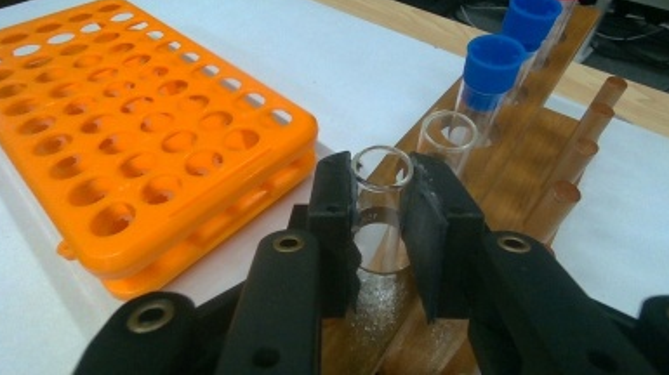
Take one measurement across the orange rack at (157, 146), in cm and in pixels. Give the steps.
True size ~ 12.5 cm
Edge pixels: (32, 190), (212, 54)
Apparent size = sqrt((212 - 32)**2 + (190 - 54)**2) = 226 px
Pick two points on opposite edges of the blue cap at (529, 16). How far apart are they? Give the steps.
True size ~ 1.5 cm
Edge pixels: (510, 5), (550, 29)
Apparent size = sqrt((550 - 510)**2 + (29 - 5)**2) = 47 px
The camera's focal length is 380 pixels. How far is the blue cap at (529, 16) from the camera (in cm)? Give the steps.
Depth = focal length * true size / apparent size = 380 * 1.5 / 47 = 12.1 cm
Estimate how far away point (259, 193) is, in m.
0.20
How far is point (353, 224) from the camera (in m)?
0.08
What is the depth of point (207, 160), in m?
0.18
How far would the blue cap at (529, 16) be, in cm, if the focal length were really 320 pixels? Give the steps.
Depth = focal length * true size / apparent size = 320 * 1.5 / 47 = 10.2 cm
